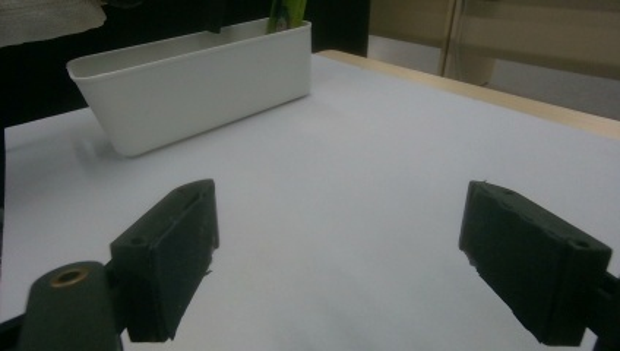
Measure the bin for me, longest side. 0.254 metres
